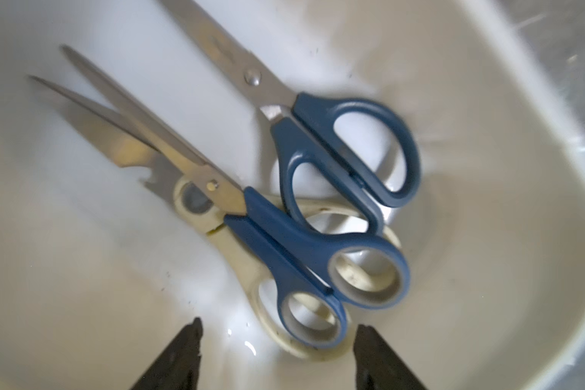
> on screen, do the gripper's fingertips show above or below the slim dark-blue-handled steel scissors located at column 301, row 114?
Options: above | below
below
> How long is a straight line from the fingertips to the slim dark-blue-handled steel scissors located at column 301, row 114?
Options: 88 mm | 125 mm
88 mm
